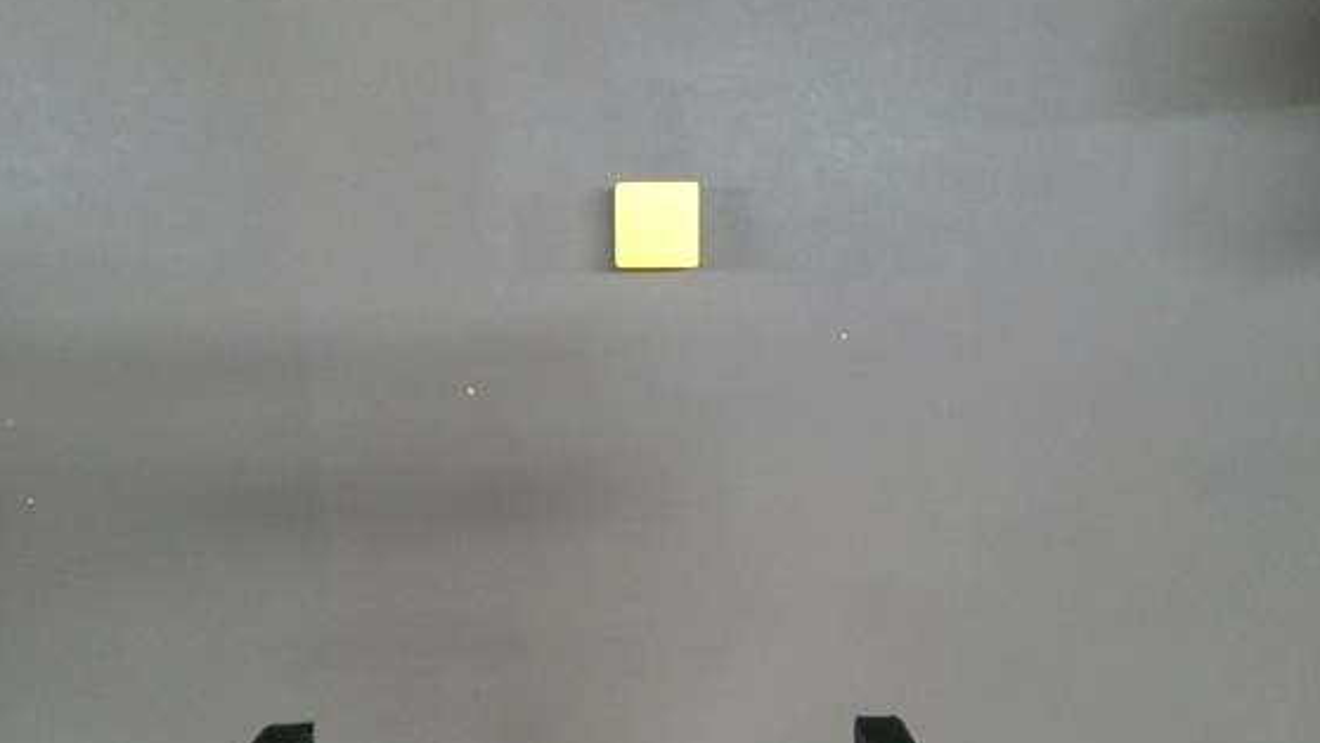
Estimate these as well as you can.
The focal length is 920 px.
[request] What does the block measure across in meters?
[reply] 0.051
[request] What is the distance between the camera and the block in meters?
[reply] 0.547
